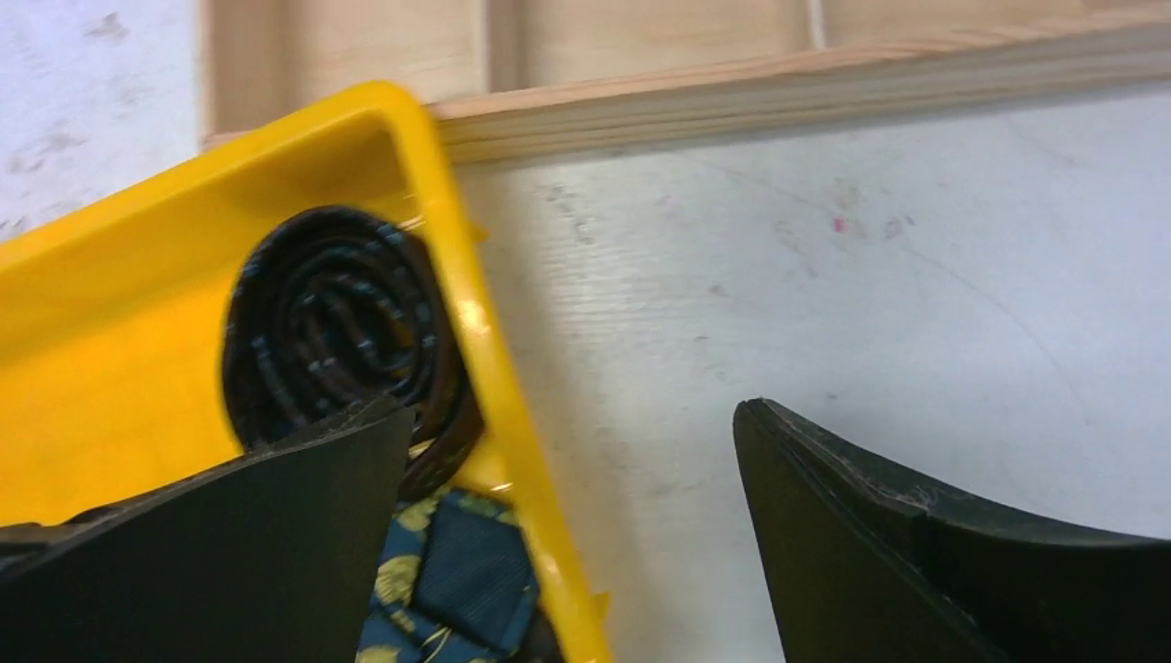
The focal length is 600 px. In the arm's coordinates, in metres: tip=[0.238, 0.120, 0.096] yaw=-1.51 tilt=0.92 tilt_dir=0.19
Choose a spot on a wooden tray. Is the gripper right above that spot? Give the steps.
Wooden tray: at (863, 55)
Spot straight below the gripper: (610, 384)
Offset right in the image ≈ 0.086 m
Offset up in the image ≈ 0.106 m
Image right, in the arm's axes = (cos(yaw), sin(yaw)) = (cos(-1.51), sin(-1.51)) = (0.061, -0.998)
Image up, in the arm's axes = (-sin(yaw), cos(yaw)) = (0.998, 0.061)
Move = offset right × image right + offset up × image up = 0.086 × (0.061, -0.998) + 0.106 × (0.998, 0.061) = (0.111, -0.079) m
New position = tip + move = (0.238, 0.120) + (0.111, -0.079) = (0.349, 0.041) m
Length of the move = √(0.111² + (-0.079)²) = 0.136 m
Lined up (within 0.02 m)? 0.136 ≥ 0.02, so no
